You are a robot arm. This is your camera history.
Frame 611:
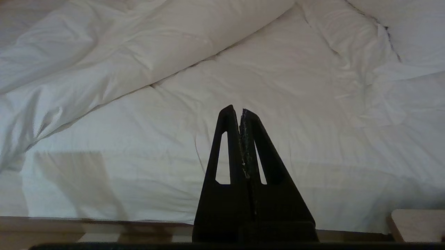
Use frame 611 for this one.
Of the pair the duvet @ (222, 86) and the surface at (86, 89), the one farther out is the duvet @ (222, 86).
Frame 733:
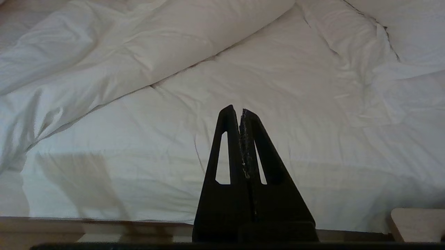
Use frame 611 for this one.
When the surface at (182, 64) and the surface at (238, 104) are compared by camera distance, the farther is the surface at (182, 64).
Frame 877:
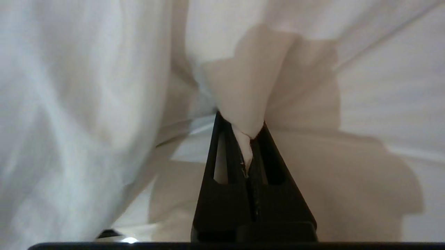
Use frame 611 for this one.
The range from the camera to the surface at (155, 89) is 51.2 cm.
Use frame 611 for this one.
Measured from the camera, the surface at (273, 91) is 50.3 cm away.
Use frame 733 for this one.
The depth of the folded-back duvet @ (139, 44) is 52.1 cm.
